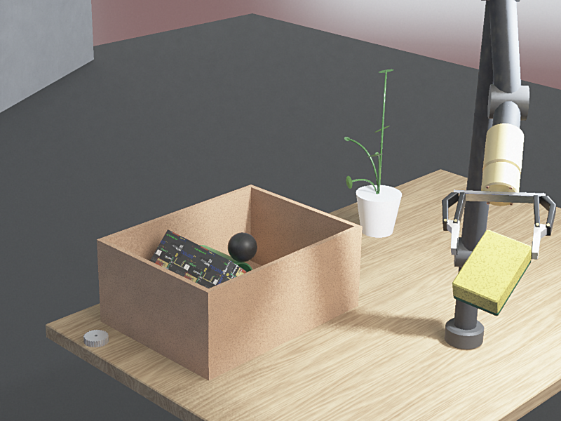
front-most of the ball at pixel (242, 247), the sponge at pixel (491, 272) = the sponge
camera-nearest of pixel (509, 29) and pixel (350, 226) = pixel (509, 29)
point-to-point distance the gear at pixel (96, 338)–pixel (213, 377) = 0.25 meters
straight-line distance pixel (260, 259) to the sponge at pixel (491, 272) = 0.87 meters
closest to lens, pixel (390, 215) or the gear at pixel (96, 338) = the gear at pixel (96, 338)
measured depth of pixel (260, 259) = 2.39 meters
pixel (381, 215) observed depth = 2.51 meters
